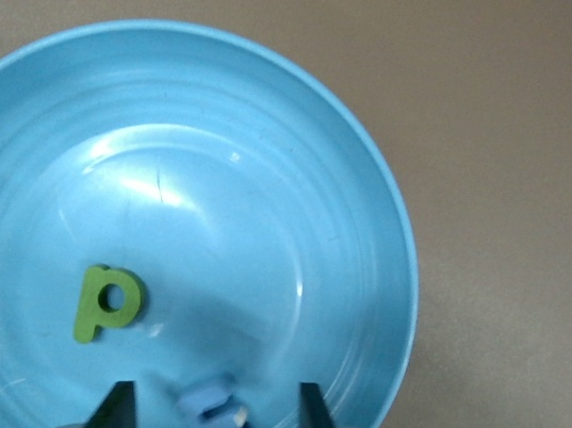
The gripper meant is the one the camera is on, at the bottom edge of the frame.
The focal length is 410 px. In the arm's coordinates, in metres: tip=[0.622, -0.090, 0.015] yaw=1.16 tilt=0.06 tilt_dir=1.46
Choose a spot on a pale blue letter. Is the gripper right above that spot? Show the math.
Pale blue letter: at (216, 421)
Going straight down, the gripper lands at: (216, 408)
Offset right in the image ~ 0.000 m
Offset up in the image ~ -0.004 m
Image right, in the arm's axes = (cos(yaw), sin(yaw)) = (cos(1.16), sin(1.16)) = (0.399, 0.917)
Image up, in the arm's axes = (-sin(yaw), cos(yaw)) = (-0.917, 0.399)
Move = offset right * image right + offset up * image up = 0.000 * (0.399, 0.917) + (-0.004) * (-0.917, 0.399) = (0.004, -0.002) m
Goal = tip + move = (0.622, -0.090) + (0.004, -0.002) = (0.626, -0.092) m
Length of the move = sqrt(0.004**2 + (-0.002)**2) = 0.004 m
Lined up (within 0.02 m)? 0.004 < 0.02, so yes
